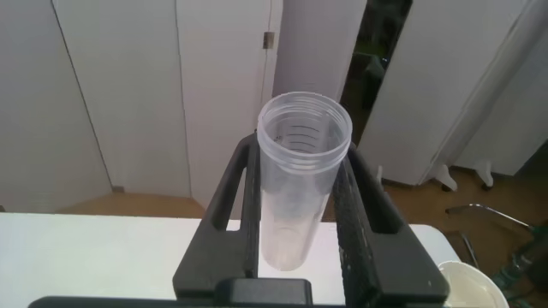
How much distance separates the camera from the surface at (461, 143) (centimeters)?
About 159.5 cm from the camera.
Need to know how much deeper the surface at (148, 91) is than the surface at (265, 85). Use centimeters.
Close to 25.9 cm.
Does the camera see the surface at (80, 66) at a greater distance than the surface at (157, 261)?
yes
